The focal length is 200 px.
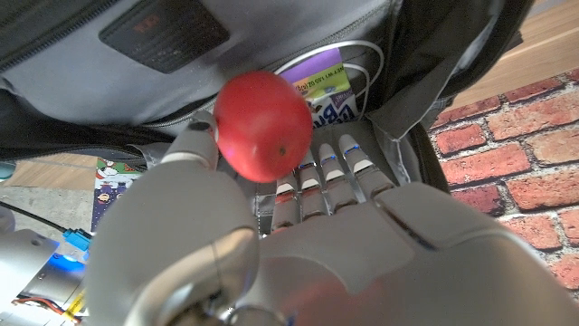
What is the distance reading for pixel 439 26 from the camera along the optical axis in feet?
0.48

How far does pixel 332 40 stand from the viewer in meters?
0.17

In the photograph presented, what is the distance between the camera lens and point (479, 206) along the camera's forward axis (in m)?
0.44

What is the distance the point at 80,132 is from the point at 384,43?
29.6 cm

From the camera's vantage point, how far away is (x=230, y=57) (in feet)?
0.54

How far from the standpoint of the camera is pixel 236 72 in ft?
0.63

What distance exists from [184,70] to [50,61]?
0.07 metres

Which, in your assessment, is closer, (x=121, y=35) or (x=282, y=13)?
(x=121, y=35)

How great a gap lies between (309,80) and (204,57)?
10.3 centimetres

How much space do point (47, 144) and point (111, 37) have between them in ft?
0.41

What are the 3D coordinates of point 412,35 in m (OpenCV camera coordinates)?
(0.112, -0.107, 0.178)

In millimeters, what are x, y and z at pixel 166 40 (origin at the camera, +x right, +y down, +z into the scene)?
(-73, -73, 125)

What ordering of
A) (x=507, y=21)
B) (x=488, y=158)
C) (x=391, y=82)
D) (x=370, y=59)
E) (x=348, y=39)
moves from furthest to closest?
(x=488, y=158), (x=391, y=82), (x=370, y=59), (x=348, y=39), (x=507, y=21)

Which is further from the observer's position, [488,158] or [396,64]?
[488,158]

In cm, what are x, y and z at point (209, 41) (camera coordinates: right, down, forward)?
(-5.2, -8.0, 13.9)

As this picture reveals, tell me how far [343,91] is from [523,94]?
50.3 cm

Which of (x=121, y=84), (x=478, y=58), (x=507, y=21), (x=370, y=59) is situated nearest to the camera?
(x=507, y=21)

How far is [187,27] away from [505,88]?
2.063ft

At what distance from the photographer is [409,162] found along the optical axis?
192mm

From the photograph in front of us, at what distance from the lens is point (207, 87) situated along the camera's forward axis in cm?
20.0

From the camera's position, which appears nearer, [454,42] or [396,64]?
[454,42]

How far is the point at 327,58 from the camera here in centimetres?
18.7

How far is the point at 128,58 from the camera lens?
0.13 meters
